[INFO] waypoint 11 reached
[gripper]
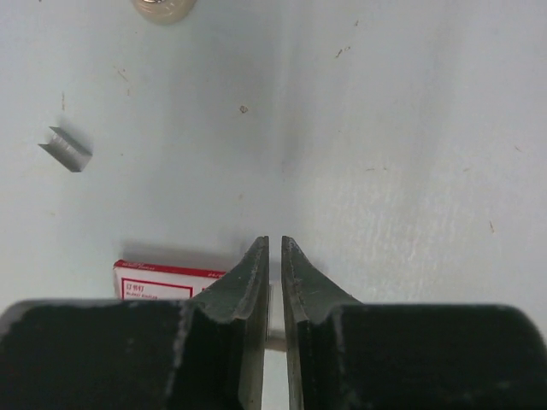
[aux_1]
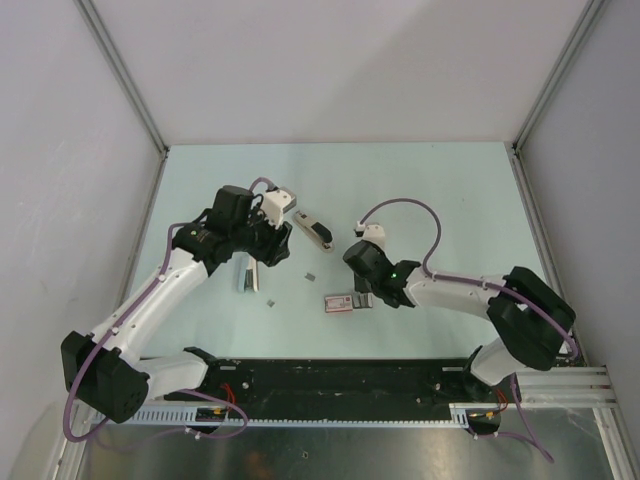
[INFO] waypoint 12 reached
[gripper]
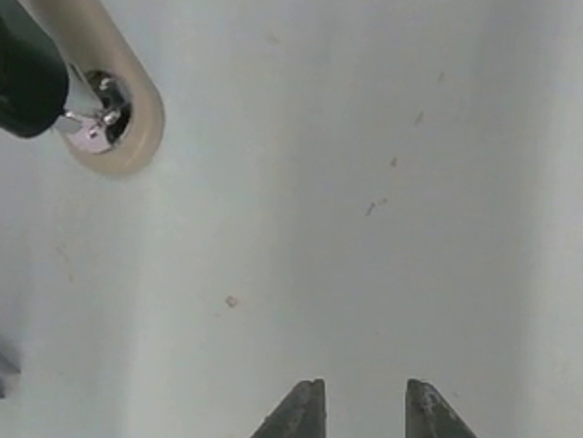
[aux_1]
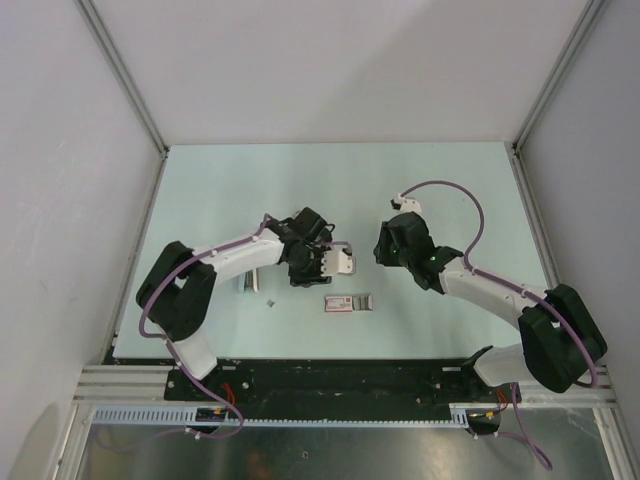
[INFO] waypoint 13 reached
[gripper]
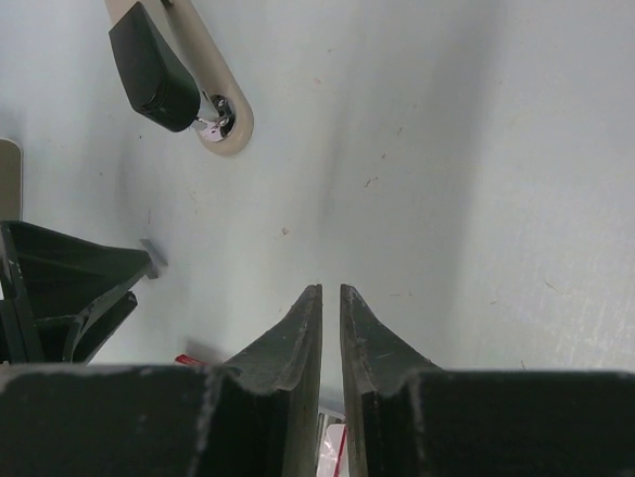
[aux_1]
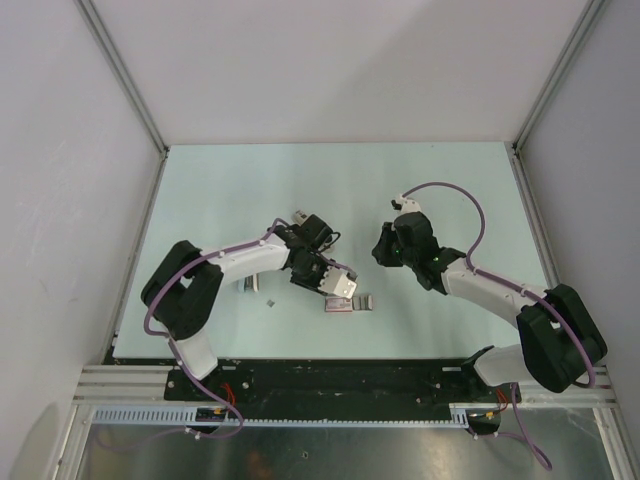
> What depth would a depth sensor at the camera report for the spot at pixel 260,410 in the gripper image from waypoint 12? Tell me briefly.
Close to 9.6 inches.
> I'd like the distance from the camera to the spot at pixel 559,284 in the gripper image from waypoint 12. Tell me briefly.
Roughly 8.3 inches from the viewpoint.
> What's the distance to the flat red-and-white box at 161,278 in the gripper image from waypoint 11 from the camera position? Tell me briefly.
It's about 7.3 inches away.
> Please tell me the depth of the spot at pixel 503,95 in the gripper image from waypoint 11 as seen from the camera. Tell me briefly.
I'd estimate 6.4 inches.
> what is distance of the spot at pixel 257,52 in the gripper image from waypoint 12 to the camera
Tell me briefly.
10.1 inches, roughly.
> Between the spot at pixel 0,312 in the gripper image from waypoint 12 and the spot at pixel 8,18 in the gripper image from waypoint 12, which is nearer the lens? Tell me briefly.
I'd say the spot at pixel 8,18 in the gripper image from waypoint 12.
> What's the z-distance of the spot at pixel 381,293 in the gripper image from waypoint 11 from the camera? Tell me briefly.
7.2 inches.
